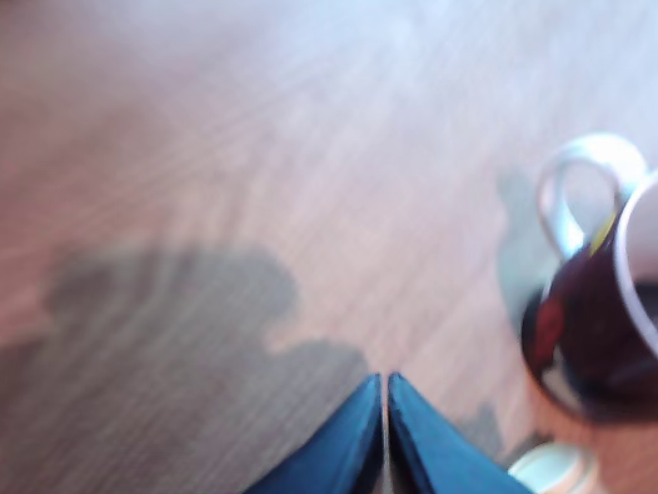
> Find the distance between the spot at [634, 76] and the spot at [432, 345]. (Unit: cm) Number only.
19.8
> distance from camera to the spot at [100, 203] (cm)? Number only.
23.4
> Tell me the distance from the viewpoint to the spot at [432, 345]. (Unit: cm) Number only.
22.9
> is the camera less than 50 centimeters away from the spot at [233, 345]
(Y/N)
Y
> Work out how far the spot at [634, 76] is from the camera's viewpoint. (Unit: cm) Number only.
30.7
